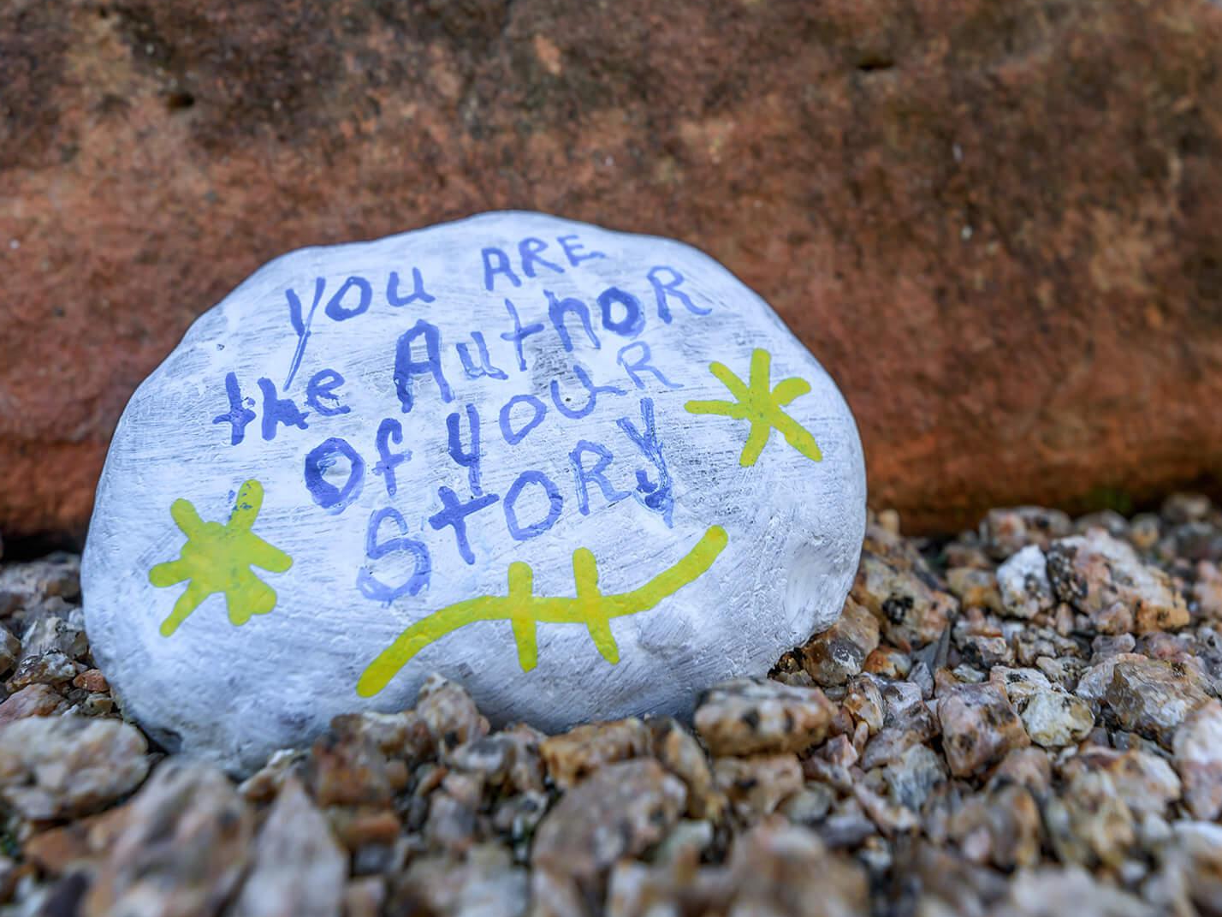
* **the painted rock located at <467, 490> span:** 98 mm
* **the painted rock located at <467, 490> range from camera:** 162 mm
